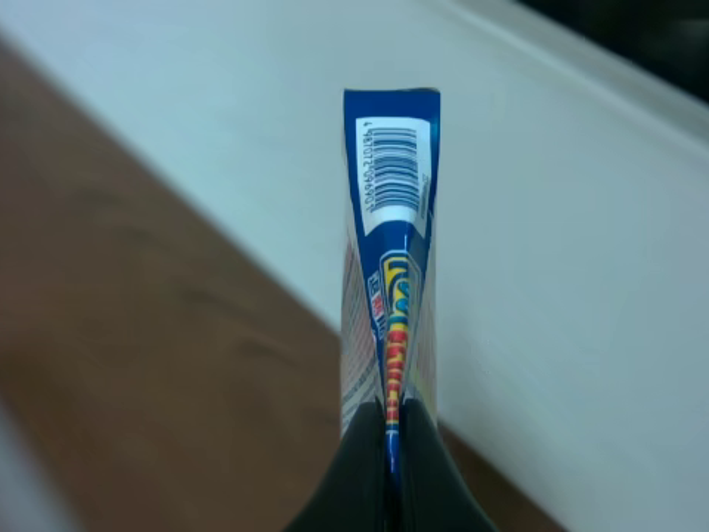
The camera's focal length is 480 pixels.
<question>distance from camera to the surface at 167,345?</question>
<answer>0.486 m</answer>
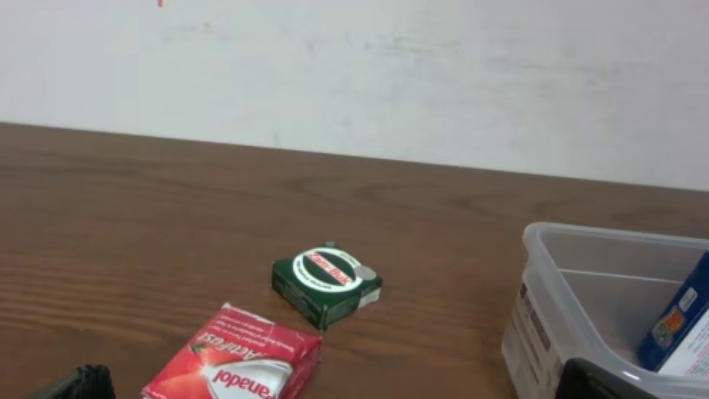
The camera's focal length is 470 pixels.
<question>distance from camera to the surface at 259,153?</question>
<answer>0.602 m</answer>
